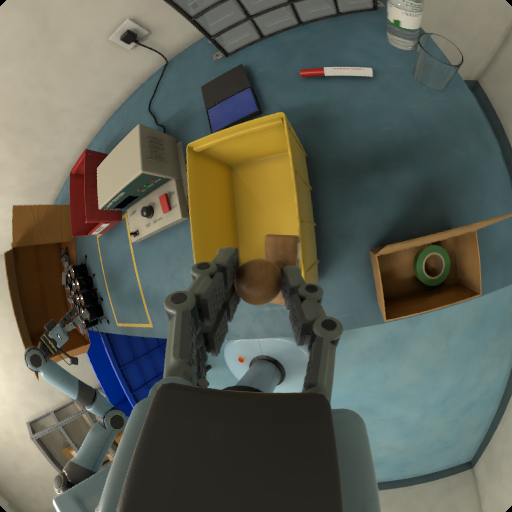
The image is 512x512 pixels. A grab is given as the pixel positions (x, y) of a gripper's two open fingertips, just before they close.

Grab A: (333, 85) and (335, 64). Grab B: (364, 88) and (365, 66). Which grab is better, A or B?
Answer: A

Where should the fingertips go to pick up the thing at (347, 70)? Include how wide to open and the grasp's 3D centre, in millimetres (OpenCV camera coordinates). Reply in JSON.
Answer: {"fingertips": [[332, 87], [342, 62]], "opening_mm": 71, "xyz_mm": [150, -334, 276]}

